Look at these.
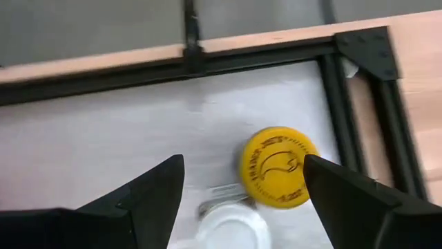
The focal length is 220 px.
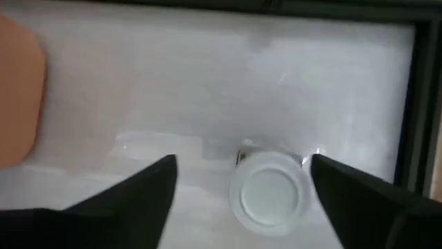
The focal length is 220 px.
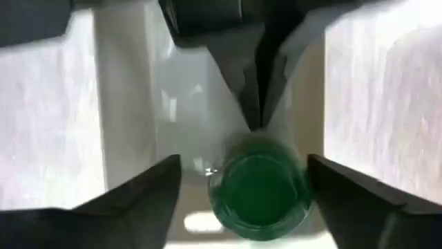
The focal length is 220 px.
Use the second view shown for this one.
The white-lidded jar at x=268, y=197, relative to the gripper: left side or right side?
I'm going with right.
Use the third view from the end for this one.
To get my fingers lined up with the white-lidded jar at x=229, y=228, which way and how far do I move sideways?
Maybe 0.3 cm to the left.
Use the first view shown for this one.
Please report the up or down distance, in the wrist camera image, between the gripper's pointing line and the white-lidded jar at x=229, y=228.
Roughly 12.7 cm down.
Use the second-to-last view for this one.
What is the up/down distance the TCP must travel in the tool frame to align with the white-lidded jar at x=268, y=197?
Roughly 2.7 cm down.
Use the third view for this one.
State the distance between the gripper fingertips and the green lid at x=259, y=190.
Something like 1.4 cm.
